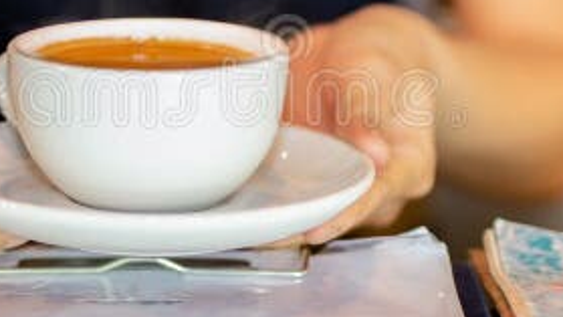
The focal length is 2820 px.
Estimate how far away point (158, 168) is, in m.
0.964
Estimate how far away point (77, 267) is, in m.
0.984
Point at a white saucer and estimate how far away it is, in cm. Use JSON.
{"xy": [222, 227], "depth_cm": 94.0}
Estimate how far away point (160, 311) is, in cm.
94.9
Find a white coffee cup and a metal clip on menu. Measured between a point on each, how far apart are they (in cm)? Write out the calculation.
White coffee cup: pixel (146, 116), depth: about 95.6 cm
Metal clip on menu: pixel (180, 265), depth: about 98.8 cm
Difference in the image plane: about 5.4 cm
Depth difference = 98.8 - 95.6 = 3.2 cm
Distance = sqrt(difference in the image plane^2 + depth difference^2) = sqrt(5.4^2 + 3.2^2) = 6.3 cm
